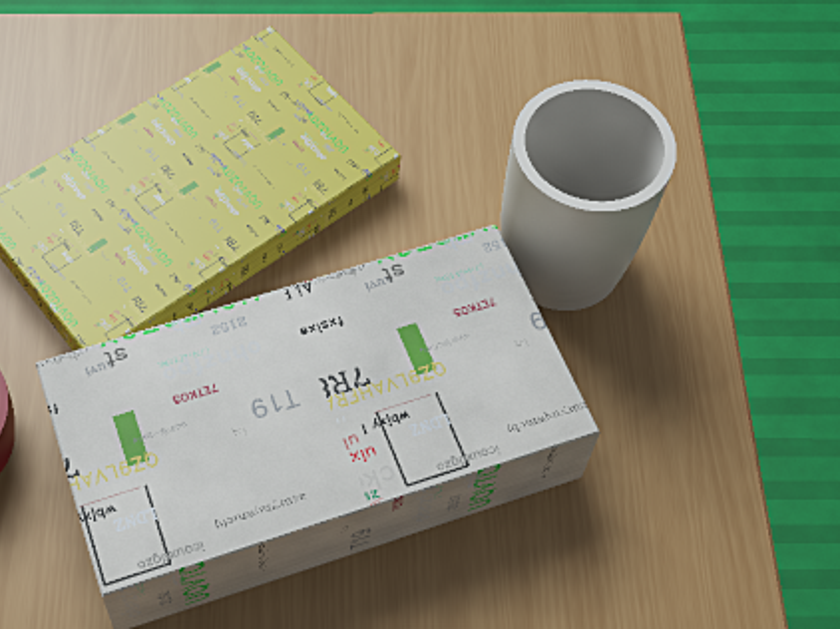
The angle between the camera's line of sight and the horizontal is 60°.
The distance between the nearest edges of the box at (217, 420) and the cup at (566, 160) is 0.5 cm.
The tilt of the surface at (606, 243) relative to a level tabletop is 88°.
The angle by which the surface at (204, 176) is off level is 0°.
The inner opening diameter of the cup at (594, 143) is 5.7 cm.
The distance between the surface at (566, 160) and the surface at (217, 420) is 20.3 cm.
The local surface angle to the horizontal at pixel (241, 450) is 0°.
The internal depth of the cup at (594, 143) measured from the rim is 8.3 cm.
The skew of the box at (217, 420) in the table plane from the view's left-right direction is 22°.
